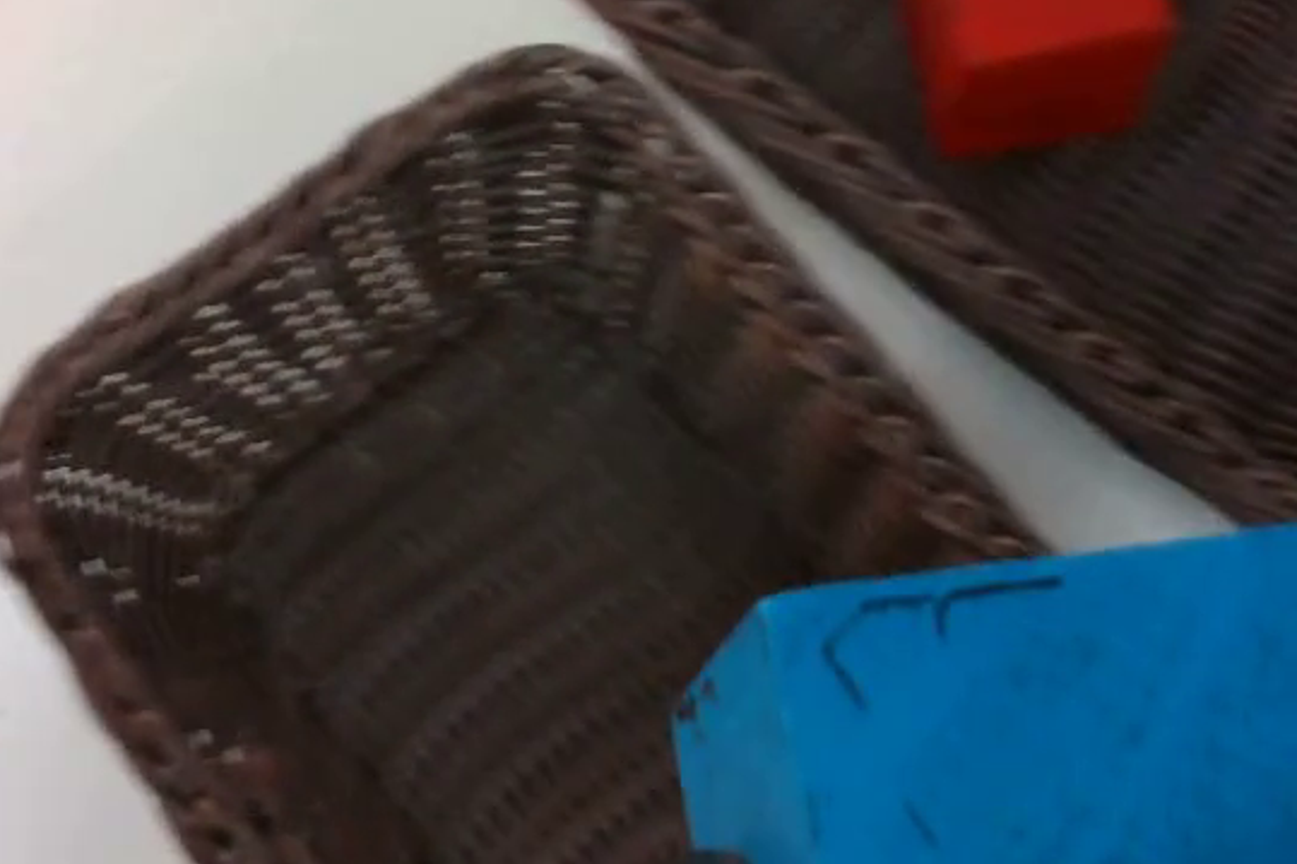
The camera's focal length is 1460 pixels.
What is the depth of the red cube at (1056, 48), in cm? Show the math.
True span ≈ 6.2 cm
Opposite edges: (913, 48), (1168, 48)
Span in the image = 1168 - 913 = 255 px
Distance = focal length · true span / span in the image = 1460 · 6.2 / 255 = 35.5 cm
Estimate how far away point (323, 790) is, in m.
0.347
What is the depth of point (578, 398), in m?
0.387
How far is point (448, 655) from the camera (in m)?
0.374
